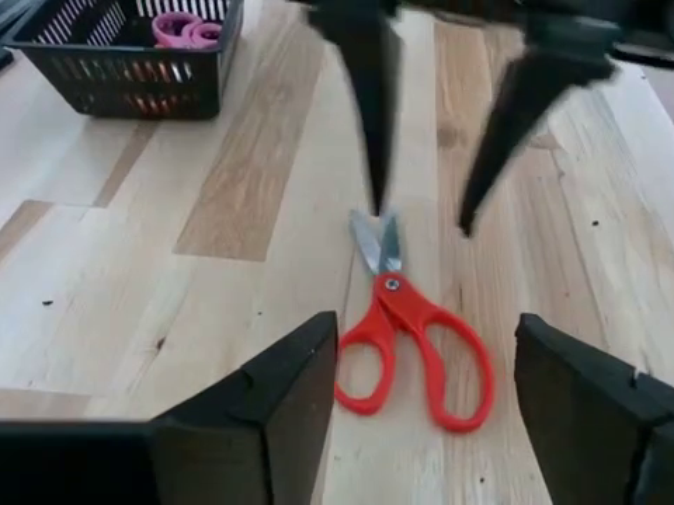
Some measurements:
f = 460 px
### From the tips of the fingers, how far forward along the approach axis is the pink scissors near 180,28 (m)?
The pink scissors near 180,28 is 0.304 metres ahead.

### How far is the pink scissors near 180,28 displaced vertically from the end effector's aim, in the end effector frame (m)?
Should be 0.097 metres up.

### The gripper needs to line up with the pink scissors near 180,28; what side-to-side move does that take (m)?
0.169 metres to the left.

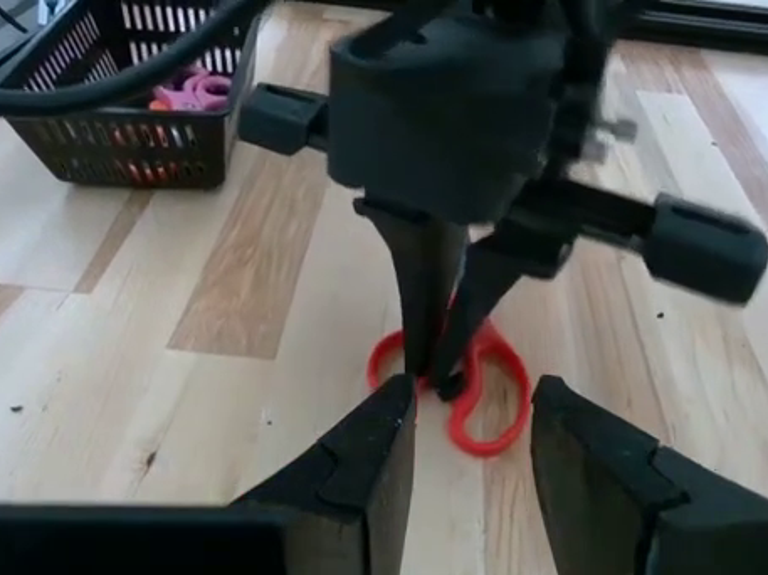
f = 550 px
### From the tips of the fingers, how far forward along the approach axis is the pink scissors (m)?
The pink scissors is 0.272 metres ahead.

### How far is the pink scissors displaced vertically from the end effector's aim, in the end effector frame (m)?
Should be 0.060 metres up.

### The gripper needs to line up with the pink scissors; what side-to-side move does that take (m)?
0.152 metres to the left.

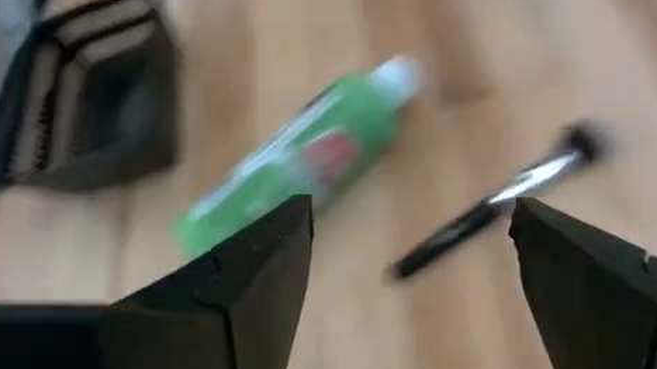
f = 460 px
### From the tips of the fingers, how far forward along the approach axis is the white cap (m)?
The white cap is 0.166 metres ahead.

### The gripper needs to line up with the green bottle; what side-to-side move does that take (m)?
0.032 metres to the left.

